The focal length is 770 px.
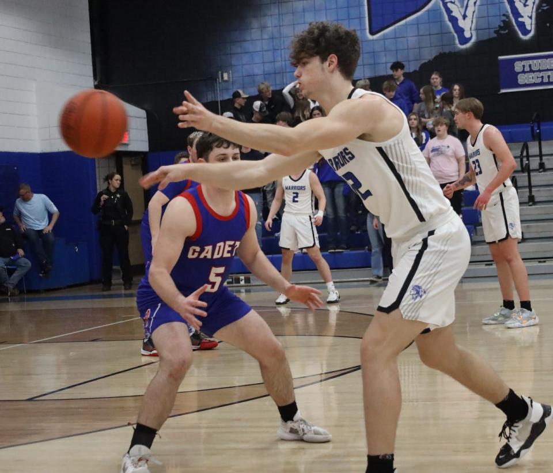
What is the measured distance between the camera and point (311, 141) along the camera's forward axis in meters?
2.71

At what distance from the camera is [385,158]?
9.63ft

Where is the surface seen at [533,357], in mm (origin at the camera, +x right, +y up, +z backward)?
(1818, -855, -5422)

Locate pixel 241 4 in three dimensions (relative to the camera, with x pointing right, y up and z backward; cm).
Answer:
(-69, 462, -1526)

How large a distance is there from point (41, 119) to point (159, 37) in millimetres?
3198

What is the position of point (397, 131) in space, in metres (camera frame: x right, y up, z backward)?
(0.46, 0.40, -2.93)

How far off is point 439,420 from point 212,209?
5.23 ft

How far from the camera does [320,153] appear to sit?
3.16 m

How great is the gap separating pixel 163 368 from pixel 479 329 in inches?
155

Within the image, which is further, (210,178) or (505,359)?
(505,359)

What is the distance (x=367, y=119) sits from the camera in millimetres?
2814

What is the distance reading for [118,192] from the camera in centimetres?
1270

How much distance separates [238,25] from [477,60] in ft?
15.5

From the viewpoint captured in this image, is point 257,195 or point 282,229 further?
point 257,195

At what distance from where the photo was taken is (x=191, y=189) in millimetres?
3795

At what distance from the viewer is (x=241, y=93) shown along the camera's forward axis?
543 inches

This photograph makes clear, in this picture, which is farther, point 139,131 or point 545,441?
point 139,131

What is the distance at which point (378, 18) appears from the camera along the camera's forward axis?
14.8 meters

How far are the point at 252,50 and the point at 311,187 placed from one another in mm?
6814

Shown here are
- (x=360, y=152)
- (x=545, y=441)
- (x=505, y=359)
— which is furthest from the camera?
(x=505, y=359)

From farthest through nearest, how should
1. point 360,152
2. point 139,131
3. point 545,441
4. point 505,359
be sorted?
point 139,131 > point 505,359 > point 545,441 > point 360,152

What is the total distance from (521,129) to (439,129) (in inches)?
159

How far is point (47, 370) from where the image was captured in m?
6.18
